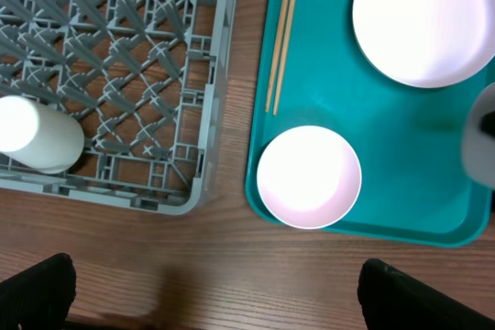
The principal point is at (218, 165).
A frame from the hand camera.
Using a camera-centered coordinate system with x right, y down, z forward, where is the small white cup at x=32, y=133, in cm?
(-17.7, -3.1, 28.1)

